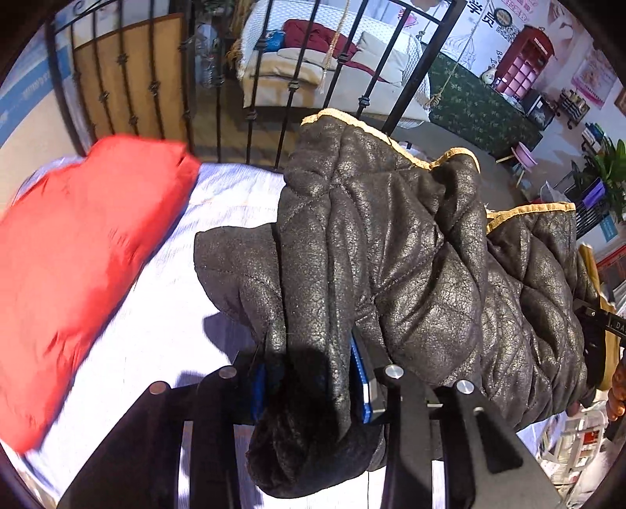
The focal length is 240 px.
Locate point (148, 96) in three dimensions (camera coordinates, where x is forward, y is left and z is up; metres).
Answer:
(0.525, 0.550, 0.562)

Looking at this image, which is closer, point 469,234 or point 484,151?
point 469,234

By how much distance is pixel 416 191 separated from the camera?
0.568 ft

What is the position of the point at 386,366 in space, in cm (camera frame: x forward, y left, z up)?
(8.1, -2.9, -3.9)

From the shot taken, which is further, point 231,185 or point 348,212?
point 231,185

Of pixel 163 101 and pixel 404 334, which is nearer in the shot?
pixel 404 334

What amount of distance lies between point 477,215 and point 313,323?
147 millimetres

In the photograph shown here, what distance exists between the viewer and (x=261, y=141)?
1142 mm

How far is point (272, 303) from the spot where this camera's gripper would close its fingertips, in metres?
0.038

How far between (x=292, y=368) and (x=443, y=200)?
161 mm

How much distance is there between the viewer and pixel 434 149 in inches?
64.63

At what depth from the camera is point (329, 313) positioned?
0.096m

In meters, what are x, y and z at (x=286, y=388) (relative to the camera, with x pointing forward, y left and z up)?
(0.089, 0.010, -0.052)

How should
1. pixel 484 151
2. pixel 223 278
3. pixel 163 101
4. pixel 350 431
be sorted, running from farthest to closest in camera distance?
pixel 484 151 → pixel 163 101 → pixel 223 278 → pixel 350 431

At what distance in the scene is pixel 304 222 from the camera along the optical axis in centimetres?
11.7

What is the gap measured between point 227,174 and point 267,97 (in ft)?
3.134

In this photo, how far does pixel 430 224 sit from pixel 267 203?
0.230 m

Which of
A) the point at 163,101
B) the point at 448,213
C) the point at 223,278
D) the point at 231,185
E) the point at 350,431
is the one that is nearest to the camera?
the point at 350,431

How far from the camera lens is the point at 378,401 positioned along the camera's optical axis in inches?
2.69

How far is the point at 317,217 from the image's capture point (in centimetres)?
11.8

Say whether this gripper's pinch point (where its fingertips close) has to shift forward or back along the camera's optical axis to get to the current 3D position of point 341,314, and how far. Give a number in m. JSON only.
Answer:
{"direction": "back", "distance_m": 0.035}

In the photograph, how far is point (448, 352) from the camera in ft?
0.358

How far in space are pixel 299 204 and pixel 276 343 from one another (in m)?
0.072

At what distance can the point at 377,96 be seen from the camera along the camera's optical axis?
1.079 metres

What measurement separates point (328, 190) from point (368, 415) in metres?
0.114

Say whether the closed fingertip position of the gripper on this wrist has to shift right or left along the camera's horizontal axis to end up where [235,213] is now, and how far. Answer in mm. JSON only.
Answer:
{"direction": "left", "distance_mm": 98}

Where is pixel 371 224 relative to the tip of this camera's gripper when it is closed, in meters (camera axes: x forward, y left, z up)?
(0.006, -0.036, 0.057)
